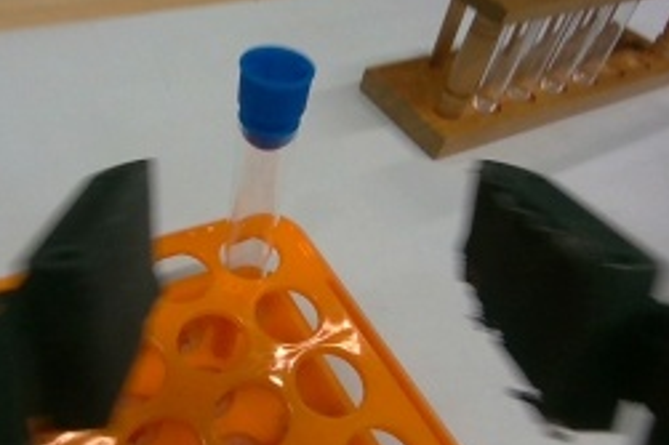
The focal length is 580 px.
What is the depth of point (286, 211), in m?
0.257
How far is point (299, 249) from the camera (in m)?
0.178
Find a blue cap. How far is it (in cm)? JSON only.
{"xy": [275, 70], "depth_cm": 12.7}
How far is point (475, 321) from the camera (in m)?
0.228
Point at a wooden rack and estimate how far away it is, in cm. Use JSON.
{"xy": [422, 89], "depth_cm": 32.1}
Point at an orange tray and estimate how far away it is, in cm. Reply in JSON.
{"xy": [273, 414], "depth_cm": 14.2}
